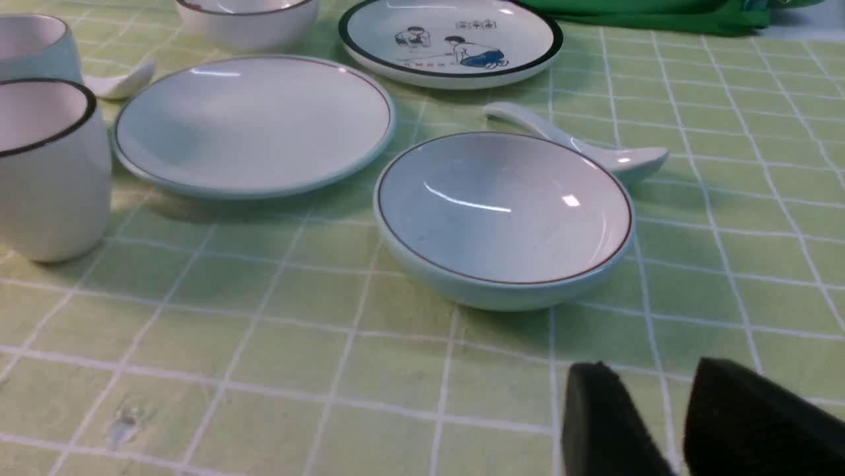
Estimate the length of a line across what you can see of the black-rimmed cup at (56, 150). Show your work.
Physical size ≈ 9.2 cm
Opposite edges: (56, 79), (56, 262)
Size in the image = 262 - 79 = 183 px
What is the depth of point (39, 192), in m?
0.271
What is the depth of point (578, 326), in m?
0.296
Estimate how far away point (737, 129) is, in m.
0.447
